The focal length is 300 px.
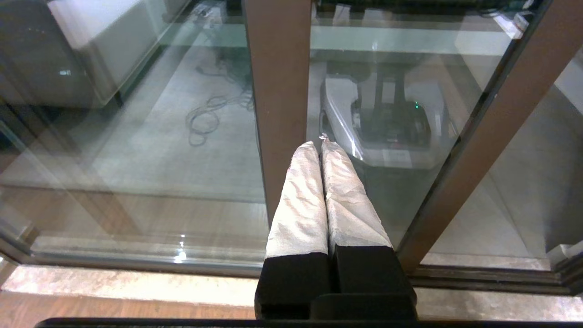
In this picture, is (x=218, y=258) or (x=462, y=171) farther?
(x=218, y=258)

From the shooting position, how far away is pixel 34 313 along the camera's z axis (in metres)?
1.039

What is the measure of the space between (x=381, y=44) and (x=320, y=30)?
91 mm

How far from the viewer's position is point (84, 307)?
42.36 inches

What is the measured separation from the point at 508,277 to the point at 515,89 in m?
0.846

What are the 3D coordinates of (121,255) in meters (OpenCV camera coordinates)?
(-0.660, 0.340, 1.146)

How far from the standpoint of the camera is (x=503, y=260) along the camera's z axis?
1.030 meters

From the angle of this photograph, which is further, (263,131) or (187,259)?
(187,259)

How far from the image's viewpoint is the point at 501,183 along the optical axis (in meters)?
0.705

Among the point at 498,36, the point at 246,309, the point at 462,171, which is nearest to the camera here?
the point at 498,36

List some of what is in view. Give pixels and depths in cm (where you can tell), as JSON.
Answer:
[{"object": "floor track", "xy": [136, 262], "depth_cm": 114.4}, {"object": "door glass", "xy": [409, 196]}]

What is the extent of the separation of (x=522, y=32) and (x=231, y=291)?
1.028 meters

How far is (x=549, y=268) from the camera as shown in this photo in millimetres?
1027

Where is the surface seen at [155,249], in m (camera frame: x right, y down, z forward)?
(-0.518, 0.311, 1.122)

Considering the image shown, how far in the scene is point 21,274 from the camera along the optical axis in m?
1.121

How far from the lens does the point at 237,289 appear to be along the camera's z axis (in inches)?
40.68

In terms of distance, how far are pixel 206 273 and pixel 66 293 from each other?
0.543m

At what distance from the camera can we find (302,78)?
404 millimetres
